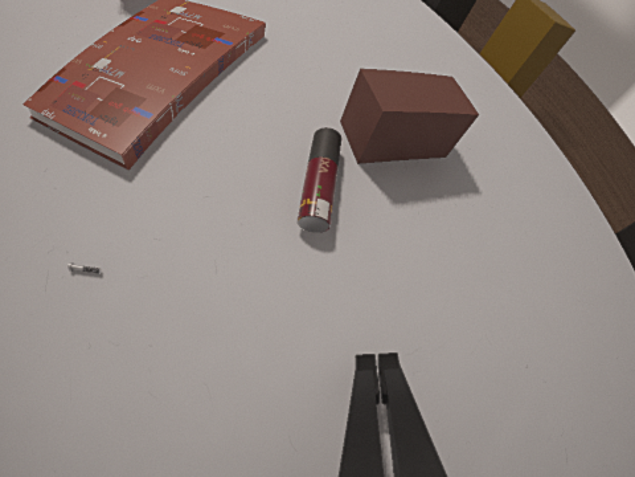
* **viewer distance to the battery at (320, 182) (cm):** 18.2
* **more remote of the bolt at (84, 268) and the block at (405, 115):** block
* **nearer of the spot at (237, 286) and the spot at (547, 294):** spot at (237, 286)
* **shallower of the spot at (349, 142) and the spot at (328, 255):** spot at (328, 255)
* **the book at (142, 77) camera depth (cm):** 19.7
* **the spot at (328, 255) to the bolt at (84, 268) straight line (cm):** 13.5
* **which farther the spot at (289, 439) vs the spot at (351, 11):** spot at (351, 11)
* **the spot at (400, 225) range from camera (cm):** 20.2
